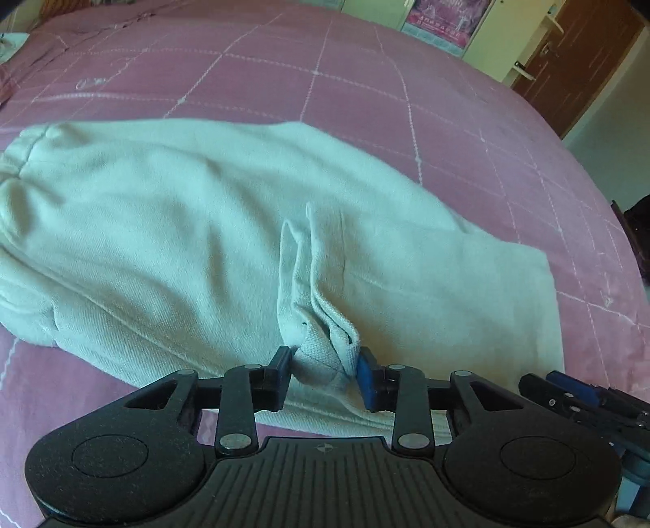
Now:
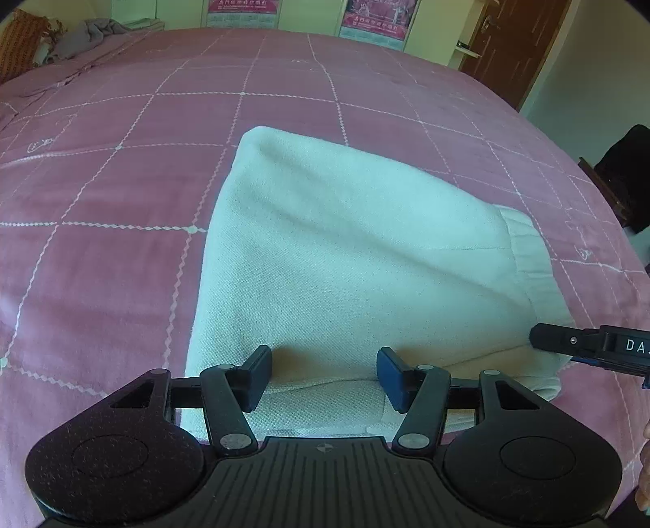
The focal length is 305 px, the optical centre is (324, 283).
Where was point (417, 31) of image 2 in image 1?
[479, 42]
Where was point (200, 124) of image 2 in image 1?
[271, 95]
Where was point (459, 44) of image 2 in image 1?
[517, 63]
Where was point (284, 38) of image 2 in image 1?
[352, 24]
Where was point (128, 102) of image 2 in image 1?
[193, 56]
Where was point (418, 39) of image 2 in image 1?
[478, 50]
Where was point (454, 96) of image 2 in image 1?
[510, 118]
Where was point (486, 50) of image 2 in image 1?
[541, 75]
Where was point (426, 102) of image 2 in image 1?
[487, 119]
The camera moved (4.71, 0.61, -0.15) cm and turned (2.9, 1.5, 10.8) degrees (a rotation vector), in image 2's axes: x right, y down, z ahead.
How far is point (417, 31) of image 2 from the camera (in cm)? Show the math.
In image 1: (479, 42)
Lens distortion: too large to triangulate
Depth ~ 127.3 cm
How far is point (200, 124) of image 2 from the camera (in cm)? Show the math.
In image 1: (271, 95)
Lens distortion: too large to triangulate
Depth ~ 34.5 cm
